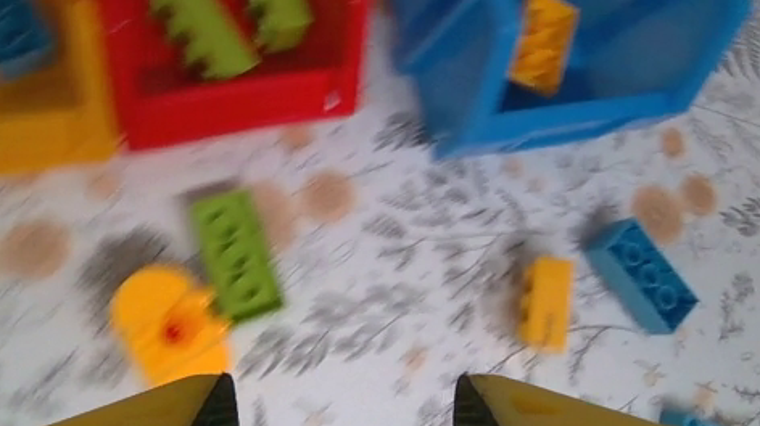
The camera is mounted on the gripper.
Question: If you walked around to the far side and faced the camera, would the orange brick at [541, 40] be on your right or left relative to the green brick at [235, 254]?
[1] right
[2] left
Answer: [2]

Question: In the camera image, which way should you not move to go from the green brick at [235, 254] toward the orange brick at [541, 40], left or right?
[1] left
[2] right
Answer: [1]

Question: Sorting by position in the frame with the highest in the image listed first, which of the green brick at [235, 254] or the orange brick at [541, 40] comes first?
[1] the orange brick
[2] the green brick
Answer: [1]

